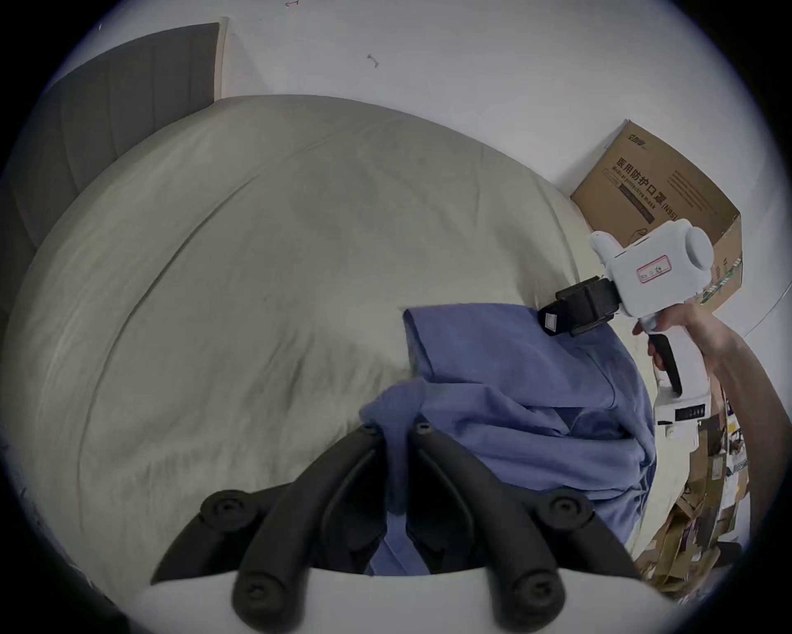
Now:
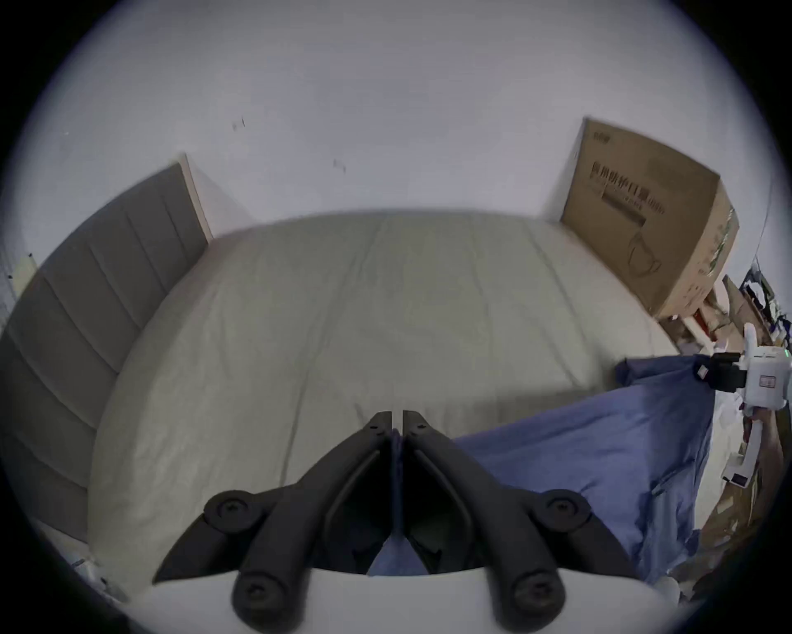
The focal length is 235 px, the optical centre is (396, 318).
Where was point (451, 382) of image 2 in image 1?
[422, 224]
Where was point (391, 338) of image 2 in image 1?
[367, 174]
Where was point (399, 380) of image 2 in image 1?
[361, 202]
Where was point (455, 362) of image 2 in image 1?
[432, 213]
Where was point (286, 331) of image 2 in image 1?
[257, 150]
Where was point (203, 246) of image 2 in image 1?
[208, 103]
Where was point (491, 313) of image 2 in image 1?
[483, 202]
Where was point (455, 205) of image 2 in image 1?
[473, 136]
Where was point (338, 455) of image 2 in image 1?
on the gripper
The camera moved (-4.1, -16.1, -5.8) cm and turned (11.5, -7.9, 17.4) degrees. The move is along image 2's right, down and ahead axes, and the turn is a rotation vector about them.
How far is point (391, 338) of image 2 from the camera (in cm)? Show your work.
Match in image 1: (367, 174)
Lens distortion: too large to triangulate
Depth ≈ 39.1 cm
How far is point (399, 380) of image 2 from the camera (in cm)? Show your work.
Match in image 1: (361, 202)
Lens distortion: too large to triangulate
Depth ≈ 33.6 cm
